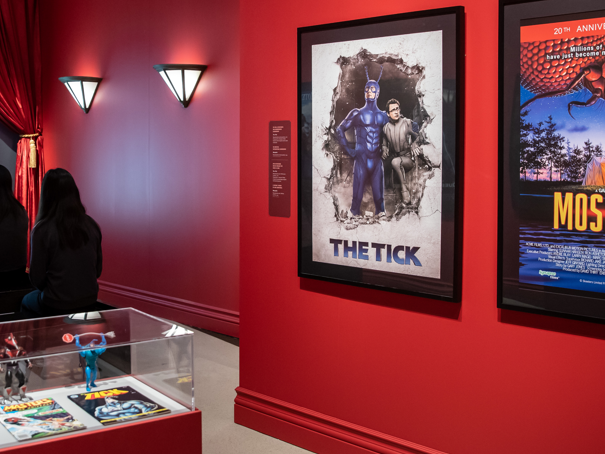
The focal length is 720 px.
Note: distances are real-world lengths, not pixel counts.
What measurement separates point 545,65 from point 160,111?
3.85 m

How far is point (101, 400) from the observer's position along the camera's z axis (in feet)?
6.98

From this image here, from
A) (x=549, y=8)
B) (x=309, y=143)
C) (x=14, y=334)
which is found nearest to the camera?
(x=14, y=334)

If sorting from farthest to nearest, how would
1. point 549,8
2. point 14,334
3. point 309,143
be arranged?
point 309,143 → point 549,8 → point 14,334

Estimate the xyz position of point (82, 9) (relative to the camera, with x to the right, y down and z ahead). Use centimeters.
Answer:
(-209, -206, 660)

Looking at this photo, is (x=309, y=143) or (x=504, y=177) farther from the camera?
(x=309, y=143)

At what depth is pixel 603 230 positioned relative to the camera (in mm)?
2607

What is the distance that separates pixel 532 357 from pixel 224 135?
10.5ft

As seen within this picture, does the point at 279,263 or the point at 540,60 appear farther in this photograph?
the point at 279,263

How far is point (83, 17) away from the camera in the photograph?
6600 millimetres

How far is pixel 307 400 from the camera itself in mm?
3626

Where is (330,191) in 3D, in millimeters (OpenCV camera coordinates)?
(125, -168, 3389)

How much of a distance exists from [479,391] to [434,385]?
206mm

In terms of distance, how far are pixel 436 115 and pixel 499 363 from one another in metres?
1.01

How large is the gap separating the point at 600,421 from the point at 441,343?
0.65m

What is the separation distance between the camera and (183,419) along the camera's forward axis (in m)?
2.14

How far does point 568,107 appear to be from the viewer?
2.64 meters

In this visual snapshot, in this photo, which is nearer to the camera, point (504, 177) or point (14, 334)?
point (14, 334)

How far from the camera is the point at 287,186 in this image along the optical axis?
3.60 meters

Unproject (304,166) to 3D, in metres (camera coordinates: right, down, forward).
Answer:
(0.01, -0.30, 3.50)

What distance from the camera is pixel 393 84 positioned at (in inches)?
122

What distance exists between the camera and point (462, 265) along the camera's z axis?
3011 millimetres

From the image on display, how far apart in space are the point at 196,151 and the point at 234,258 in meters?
0.92
